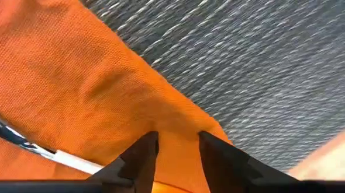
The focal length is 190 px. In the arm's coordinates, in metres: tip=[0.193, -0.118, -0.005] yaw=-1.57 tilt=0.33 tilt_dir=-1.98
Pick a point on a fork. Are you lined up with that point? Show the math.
Fork: at (6, 135)
Where the gripper would land: (176, 139)
Error right in the image ~ -0.085 m
Error up in the image ~ 0.014 m
Image right, in the arm's axes = (cos(yaw), sin(yaw)) = (cos(-1.57), sin(-1.57)) = (0.001, -1.000)
Image up, in the arm's axes = (-sin(yaw), cos(yaw)) = (1.000, 0.001)
Move = error right * image right + error up * image up = -0.085 * (0.001, -1.000) + 0.014 * (1.000, 0.001) = (0.014, 0.085) m
New position = tip + move = (0.193, -0.118) + (0.014, 0.085) = (0.207, -0.033) m
Length of the move = sqrt(0.014**2 + 0.085**2) = 0.086 m
Lined up (within 0.02 m)? 0.086 >= 0.02, so no
